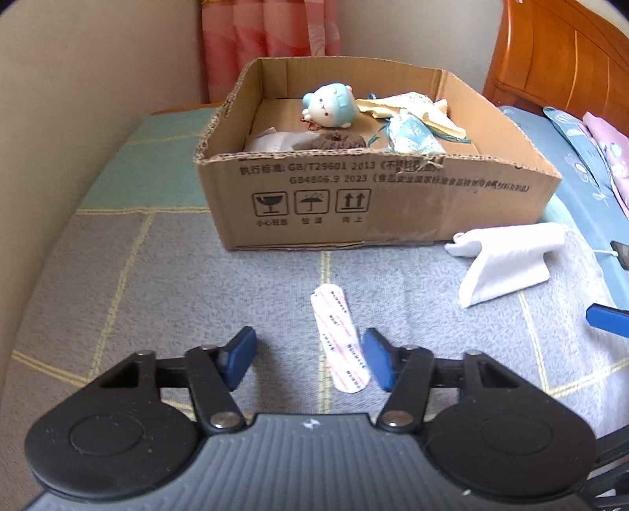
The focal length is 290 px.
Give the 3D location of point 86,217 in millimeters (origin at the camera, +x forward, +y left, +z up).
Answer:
(219, 218, 45)

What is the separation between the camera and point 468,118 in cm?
26.8

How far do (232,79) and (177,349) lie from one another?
25.02 inches

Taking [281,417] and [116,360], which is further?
[116,360]

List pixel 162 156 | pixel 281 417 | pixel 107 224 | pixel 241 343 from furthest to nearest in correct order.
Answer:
pixel 162 156, pixel 107 224, pixel 241 343, pixel 281 417

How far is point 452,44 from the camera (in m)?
0.757

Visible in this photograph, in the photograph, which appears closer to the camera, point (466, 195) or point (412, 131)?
point (466, 195)

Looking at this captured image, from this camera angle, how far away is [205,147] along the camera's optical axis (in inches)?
5.70

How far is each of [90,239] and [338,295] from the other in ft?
0.709

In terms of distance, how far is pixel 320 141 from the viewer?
208 millimetres

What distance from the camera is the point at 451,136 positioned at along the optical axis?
0.273 meters

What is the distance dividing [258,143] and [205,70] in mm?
560

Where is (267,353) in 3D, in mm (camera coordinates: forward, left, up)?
(156, 25, -50)

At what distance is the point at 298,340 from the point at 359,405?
5.0 cm

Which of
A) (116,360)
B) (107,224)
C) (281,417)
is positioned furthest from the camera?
(107,224)

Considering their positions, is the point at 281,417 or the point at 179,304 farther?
the point at 179,304

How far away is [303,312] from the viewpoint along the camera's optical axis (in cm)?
17.2

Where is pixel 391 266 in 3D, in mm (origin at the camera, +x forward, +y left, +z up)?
(193, -54, -2)

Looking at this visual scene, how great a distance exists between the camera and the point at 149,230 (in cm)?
20.9

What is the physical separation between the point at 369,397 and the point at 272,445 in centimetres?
10.4

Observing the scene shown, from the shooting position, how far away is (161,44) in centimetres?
34.6

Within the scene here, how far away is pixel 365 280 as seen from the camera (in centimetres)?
18.5

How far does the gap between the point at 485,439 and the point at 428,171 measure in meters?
0.138
